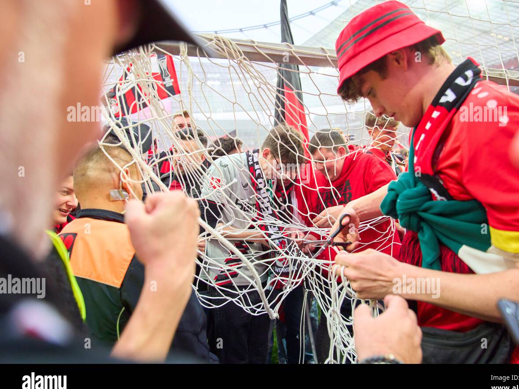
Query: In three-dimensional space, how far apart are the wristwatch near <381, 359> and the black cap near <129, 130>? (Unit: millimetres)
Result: Somewhere around 1207 millimetres.
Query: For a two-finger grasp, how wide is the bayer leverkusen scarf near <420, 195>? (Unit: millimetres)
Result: Just about 215 millimetres.
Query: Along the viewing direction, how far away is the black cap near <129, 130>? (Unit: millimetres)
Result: The depth is 1555 millimetres.
